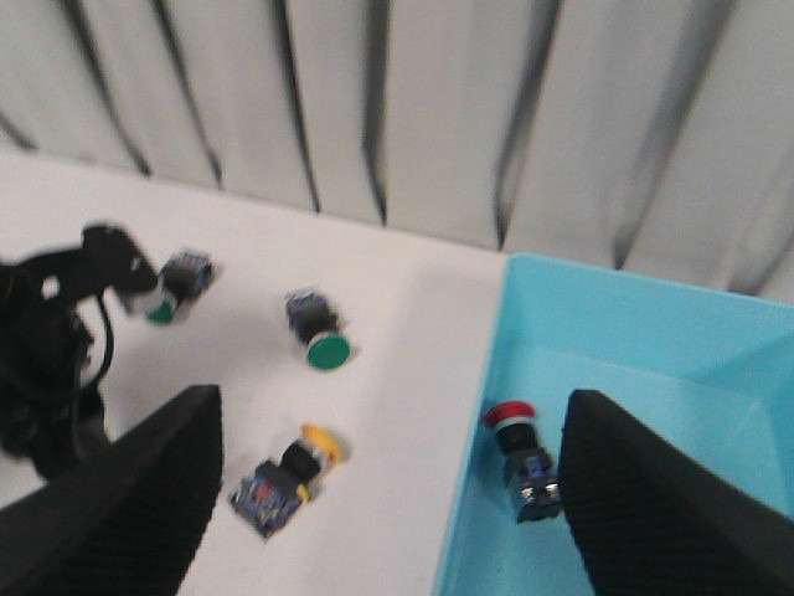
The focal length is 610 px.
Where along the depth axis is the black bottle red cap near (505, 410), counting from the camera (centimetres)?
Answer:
45.0 centimeters
